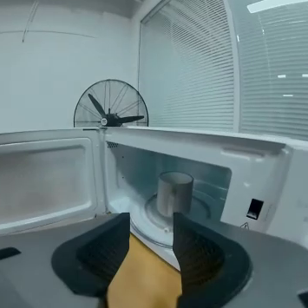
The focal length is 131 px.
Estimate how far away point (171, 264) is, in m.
0.21
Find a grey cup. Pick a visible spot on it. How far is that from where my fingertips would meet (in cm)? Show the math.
Where the fingertips would meet: pixel (142, 211), depth ≈ 10.7 cm
Grey cup: pixel (175, 193), depth ≈ 26.4 cm
Ahead = object depth - fingertip depth = 26.4 - 10.7 = 15.7 cm
Right of the fingertips ≈ 5.9 cm
Down from the fingertips ≈ 3.8 cm
Total distance = sqrt(ahead^2 + right^2 + down^2) = sqrt(15.7^2 + 5.9^2 + 3.8^2) = 17.2 cm
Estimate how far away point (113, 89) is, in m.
1.11
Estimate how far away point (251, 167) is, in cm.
10.5
